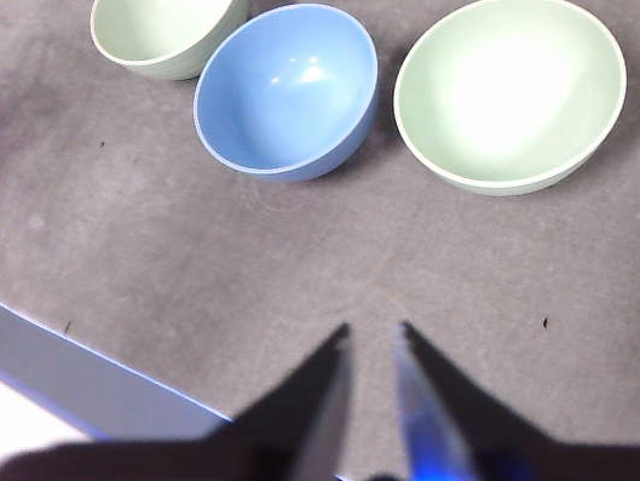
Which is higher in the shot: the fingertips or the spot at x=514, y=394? the fingertips
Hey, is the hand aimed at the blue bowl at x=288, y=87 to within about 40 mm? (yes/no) no
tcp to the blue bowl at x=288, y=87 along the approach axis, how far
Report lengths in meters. 0.331 m
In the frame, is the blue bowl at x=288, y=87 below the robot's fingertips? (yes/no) no
